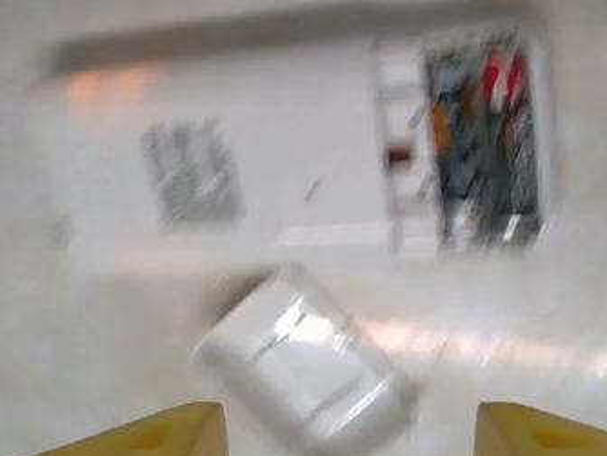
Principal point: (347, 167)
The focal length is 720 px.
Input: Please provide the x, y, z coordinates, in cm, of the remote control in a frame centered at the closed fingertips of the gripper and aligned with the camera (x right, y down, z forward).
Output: (-2.1, -3.9, 7.1)
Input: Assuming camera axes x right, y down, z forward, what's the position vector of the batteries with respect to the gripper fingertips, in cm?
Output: (2.8, -4.2, 6.3)
